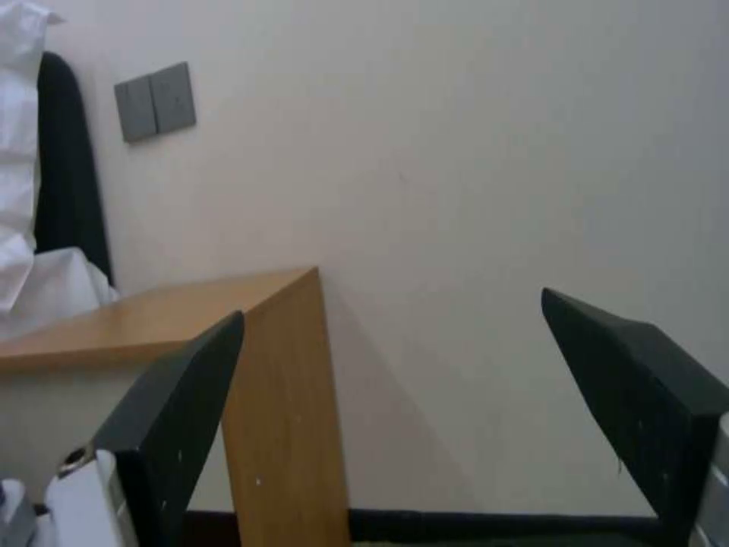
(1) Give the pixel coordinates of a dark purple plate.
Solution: dark purple plate not visible
(2) Can the camera see the table right now? (yes/no)
Solution: yes
